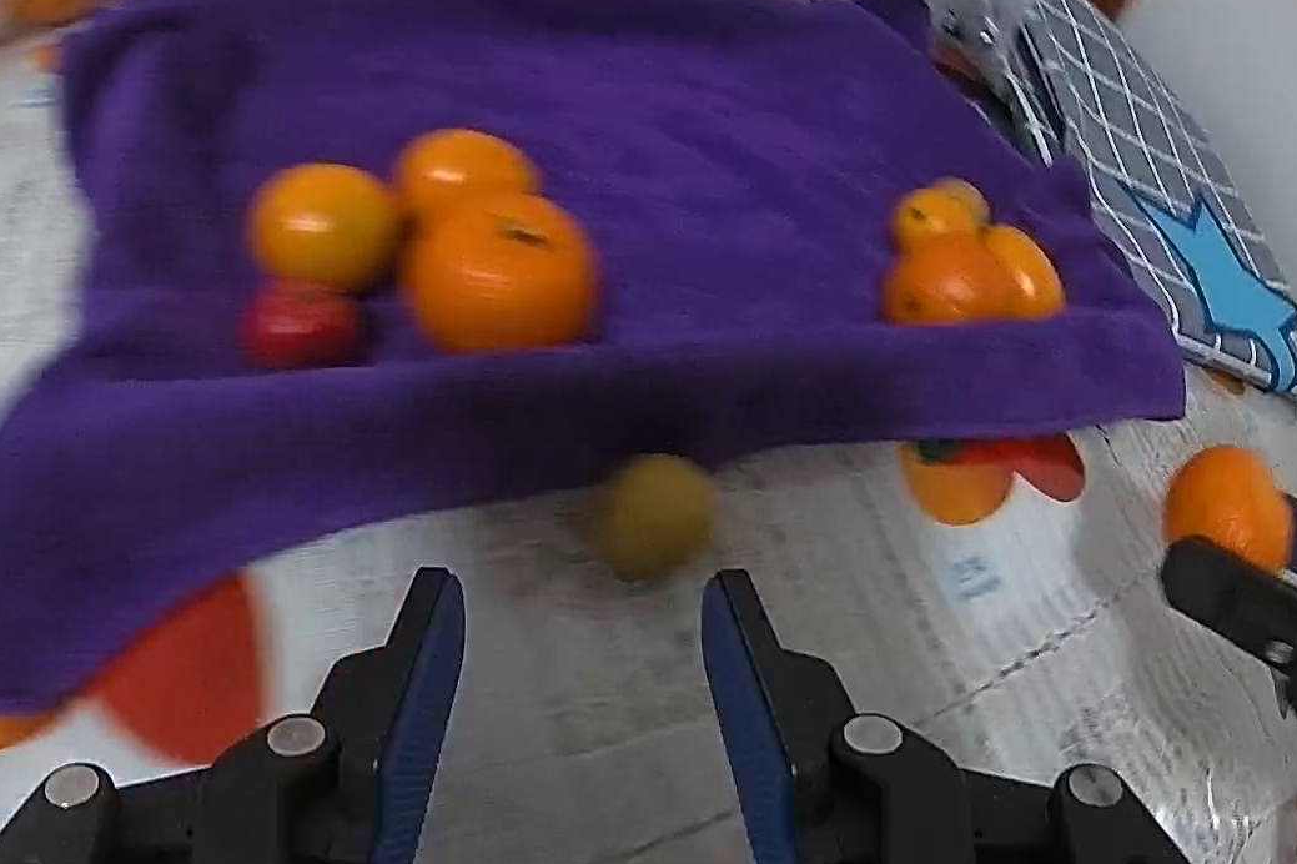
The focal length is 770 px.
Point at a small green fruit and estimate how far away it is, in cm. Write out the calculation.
Pixel: (658, 517)
Edge pixels: (648, 580), (659, 455)
Span in pixels = sqrt((659 - 648)^2 + (580 - 455)^2) = 125 px
Actual span ≈ 2.6 cm
Distance = focal length * actual span / span in pixels = 770 * 2.6 / 125 = 16.0 cm
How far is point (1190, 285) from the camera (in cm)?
29.6
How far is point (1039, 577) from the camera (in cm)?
18.7
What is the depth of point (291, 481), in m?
0.134
